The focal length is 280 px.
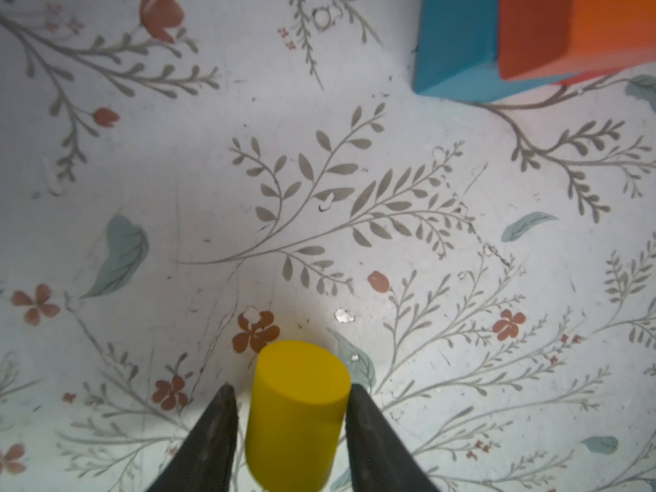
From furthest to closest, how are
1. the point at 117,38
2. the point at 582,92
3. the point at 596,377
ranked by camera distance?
the point at 596,377 > the point at 582,92 > the point at 117,38

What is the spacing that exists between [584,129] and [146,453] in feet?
0.647

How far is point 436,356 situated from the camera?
0.392 ft

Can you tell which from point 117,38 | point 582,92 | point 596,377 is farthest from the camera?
point 596,377

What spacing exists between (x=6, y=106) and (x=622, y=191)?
0.213 m

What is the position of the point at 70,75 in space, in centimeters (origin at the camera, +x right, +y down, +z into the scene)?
(-7.0, -4.4, 6.7)

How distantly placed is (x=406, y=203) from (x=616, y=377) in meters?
0.139

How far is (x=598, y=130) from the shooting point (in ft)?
0.384

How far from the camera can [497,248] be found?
11.6 cm

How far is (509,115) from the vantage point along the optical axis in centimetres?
10.5

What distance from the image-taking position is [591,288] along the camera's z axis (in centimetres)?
13.3

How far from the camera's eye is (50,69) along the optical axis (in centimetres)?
6.5

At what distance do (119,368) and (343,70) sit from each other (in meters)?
0.117

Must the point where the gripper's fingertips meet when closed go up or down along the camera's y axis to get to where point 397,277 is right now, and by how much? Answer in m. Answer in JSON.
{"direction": "up", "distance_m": 0.039}

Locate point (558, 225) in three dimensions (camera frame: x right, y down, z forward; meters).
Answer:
(0.090, -0.008, 0.122)

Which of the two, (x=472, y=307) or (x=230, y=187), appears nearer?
(x=230, y=187)

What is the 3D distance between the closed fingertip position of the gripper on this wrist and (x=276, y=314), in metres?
0.028

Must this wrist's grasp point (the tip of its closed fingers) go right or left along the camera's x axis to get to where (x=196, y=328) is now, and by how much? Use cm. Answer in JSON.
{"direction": "left", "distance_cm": 3.3}

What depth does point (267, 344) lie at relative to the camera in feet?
0.323

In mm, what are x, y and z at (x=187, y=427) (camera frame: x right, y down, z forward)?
(-52, 63, 97)

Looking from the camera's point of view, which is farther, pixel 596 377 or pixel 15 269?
pixel 596 377

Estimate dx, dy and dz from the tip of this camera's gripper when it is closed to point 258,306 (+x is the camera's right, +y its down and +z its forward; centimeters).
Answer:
(-1.2, -3.0, 0.1)

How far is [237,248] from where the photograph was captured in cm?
8.8

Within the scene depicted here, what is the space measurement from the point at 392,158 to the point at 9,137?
0.113m

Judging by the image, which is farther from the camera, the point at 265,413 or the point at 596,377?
the point at 596,377

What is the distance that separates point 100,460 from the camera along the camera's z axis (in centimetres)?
9.0
